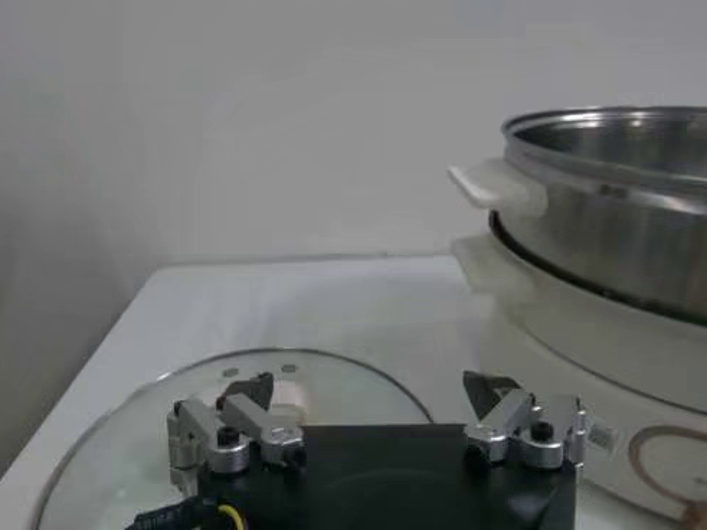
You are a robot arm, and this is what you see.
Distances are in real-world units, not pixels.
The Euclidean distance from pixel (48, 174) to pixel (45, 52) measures 15.2 cm.
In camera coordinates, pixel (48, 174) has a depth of 62.0 cm.
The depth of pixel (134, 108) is 59.4 cm.
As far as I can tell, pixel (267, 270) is 66.2 cm from the camera.
